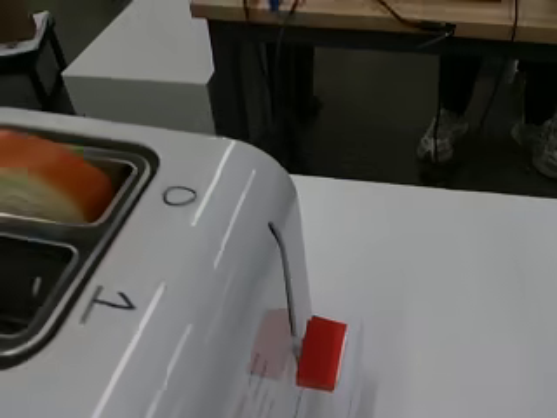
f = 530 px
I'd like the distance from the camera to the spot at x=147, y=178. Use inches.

around 8.3 in

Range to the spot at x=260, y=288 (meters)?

around 0.195 m

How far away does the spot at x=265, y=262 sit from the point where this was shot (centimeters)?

around 20.0 cm

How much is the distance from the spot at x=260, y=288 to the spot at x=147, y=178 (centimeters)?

around 6.3 cm

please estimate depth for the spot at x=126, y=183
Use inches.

around 8.2 in

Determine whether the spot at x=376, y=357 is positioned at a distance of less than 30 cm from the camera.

no

